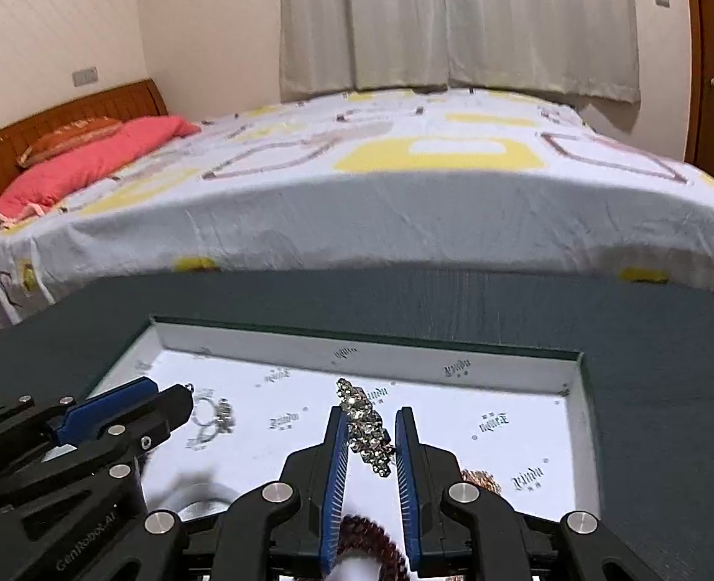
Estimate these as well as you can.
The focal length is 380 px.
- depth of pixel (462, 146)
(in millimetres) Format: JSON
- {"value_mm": 491}
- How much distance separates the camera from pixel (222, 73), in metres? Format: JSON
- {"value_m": 1.722}
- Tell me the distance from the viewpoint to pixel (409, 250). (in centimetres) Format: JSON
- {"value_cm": 41.8}
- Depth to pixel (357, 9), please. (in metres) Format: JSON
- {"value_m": 1.347}
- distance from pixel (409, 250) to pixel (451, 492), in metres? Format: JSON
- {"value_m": 0.357}
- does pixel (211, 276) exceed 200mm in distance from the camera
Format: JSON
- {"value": true}
